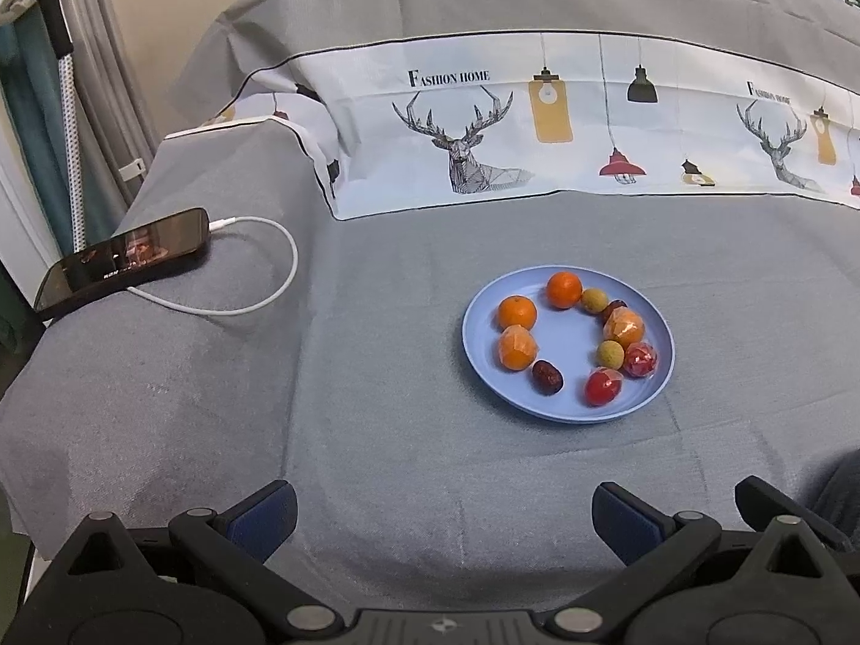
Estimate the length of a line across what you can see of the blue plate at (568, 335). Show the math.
Real size ≈ 19.8 cm
Edges: (462, 320), (673, 368)
Apparent size = √((673 − 462)² + (368 − 320)²) = 216 px
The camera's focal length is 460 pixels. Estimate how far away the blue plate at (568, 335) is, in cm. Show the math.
Distance from the camera = focal length × real size ÷ apparent size = 460 × 19.8 ÷ 216 = 42.2 cm
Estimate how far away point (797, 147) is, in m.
0.60
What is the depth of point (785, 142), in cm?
60.6
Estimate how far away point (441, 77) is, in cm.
59.5
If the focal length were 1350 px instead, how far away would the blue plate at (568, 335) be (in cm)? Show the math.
Distance from the camera = focal length × real size ÷ apparent size = 1350 × 19.8 ÷ 216 = 123.8 cm
